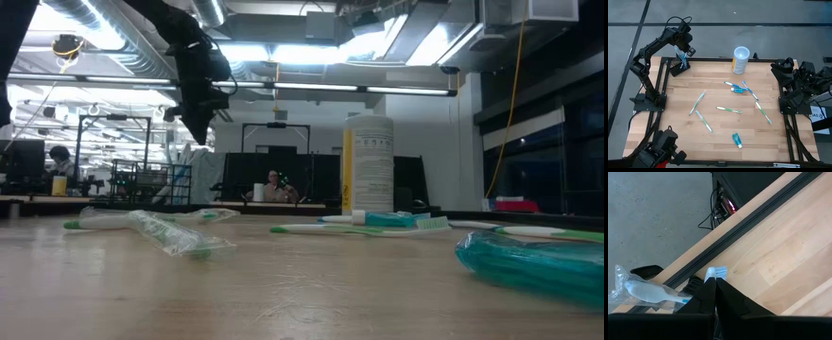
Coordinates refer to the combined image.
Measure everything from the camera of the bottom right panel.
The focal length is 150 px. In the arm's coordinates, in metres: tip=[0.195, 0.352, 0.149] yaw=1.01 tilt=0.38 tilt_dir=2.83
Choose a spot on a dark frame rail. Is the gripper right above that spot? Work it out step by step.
Dark frame rail: pixel (736, 237)
Where the gripper would land: (715, 270)
Offset right in the picture ~ 0.034 m
Offset up in the picture ~ 0.055 m
Picture right, in the arm's axes = (cos(yaw), sin(yaw)) = (cos(1.01), sin(1.01)) = (0.532, 0.847)
Picture up, in the arm's axes = (-sin(yaw), cos(yaw)) = (-0.847, 0.532)
Move = offset right * picture right + offset up * picture up = 0.034 * (0.532, 0.847) + 0.055 * (-0.847, 0.532) = (-0.028, 0.058) m
Goal = tip + move = (0.195, 0.352) + (-0.028, 0.058) = (0.167, 0.410) m
Length of the move = sqrt((-0.028)**2 + 0.058**2) = 0.064 m
Lined up (within 0.02 m)? 0.064 >= 0.02, so no
